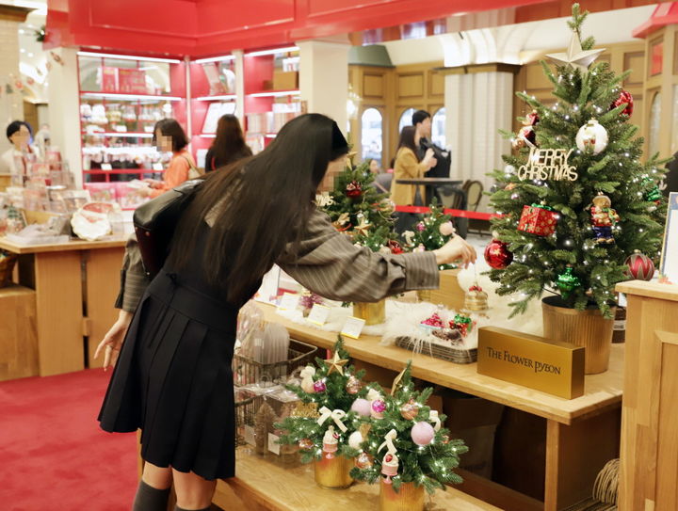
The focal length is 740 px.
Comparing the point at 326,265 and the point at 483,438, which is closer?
the point at 326,265

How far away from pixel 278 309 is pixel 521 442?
1133mm

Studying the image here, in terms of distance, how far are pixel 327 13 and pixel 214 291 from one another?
5.54 metres

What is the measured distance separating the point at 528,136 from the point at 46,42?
7449 mm

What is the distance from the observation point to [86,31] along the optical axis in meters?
7.84

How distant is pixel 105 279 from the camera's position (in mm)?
5160

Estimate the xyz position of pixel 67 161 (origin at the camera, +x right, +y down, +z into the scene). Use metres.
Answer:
(-3.02, -1.05, 8.18)

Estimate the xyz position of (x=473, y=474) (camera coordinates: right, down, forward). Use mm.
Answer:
(491, 804, 2693)

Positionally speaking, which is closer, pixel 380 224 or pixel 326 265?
pixel 326 265

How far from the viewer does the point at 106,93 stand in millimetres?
8602

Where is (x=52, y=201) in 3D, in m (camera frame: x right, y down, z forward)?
(-2.14, -0.40, 5.50)

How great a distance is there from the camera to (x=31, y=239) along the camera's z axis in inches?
191

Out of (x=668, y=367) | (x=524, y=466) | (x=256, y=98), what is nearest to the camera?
(x=668, y=367)

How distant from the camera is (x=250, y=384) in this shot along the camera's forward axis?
2.60 meters

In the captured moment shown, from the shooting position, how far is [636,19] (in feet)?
34.7

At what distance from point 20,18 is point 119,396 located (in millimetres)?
8389

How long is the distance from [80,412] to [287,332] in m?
2.05

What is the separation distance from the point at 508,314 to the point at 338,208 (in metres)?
0.98

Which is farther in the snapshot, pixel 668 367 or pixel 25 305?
pixel 25 305

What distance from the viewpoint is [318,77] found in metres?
7.38

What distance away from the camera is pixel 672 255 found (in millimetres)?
1765

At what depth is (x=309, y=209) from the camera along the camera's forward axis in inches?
71.7

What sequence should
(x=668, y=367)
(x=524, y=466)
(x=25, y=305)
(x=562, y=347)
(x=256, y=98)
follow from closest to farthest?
(x=668, y=367) < (x=562, y=347) < (x=524, y=466) < (x=25, y=305) < (x=256, y=98)
